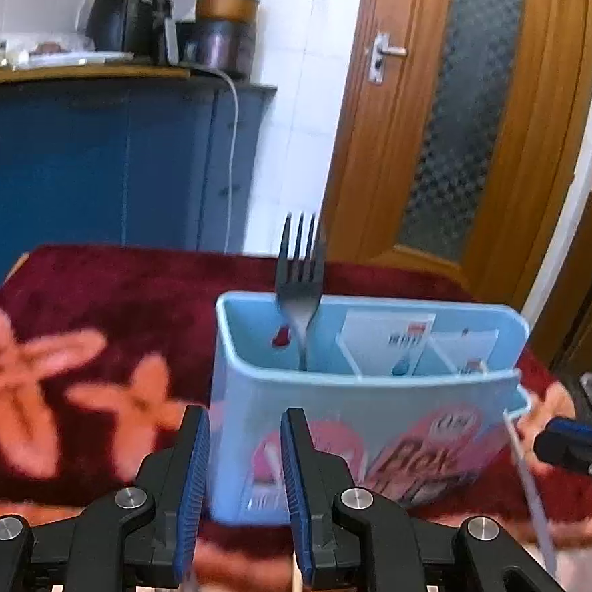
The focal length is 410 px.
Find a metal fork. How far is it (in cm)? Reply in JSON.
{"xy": [300, 275], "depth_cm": 19.5}
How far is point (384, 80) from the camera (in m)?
1.125
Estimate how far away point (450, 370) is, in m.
0.205
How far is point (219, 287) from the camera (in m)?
0.405
